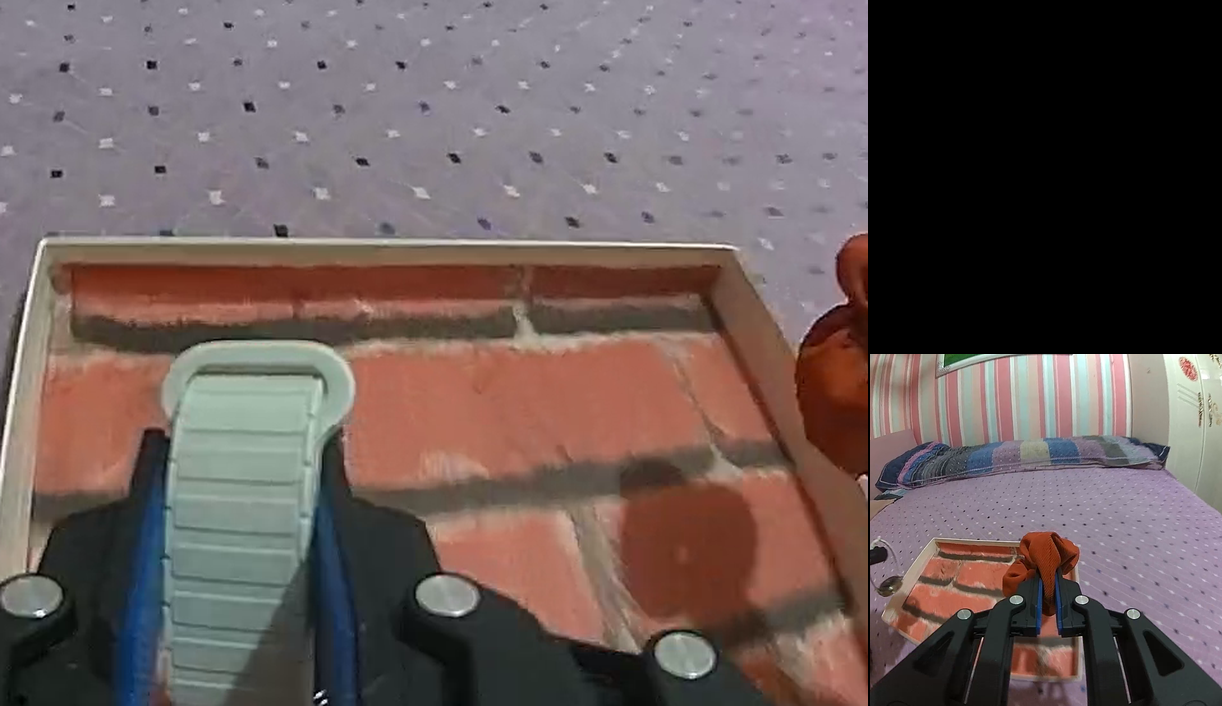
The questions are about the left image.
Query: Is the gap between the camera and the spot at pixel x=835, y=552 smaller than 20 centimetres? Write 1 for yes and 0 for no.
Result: 0
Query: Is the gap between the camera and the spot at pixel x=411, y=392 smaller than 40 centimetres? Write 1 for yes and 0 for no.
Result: 1
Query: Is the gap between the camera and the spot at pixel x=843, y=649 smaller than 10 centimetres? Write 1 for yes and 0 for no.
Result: 0
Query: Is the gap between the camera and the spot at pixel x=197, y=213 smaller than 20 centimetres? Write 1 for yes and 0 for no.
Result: 0
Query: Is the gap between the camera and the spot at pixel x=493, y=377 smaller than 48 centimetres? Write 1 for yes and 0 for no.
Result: 1
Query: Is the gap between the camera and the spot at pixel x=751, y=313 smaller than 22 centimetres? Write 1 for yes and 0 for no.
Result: 0
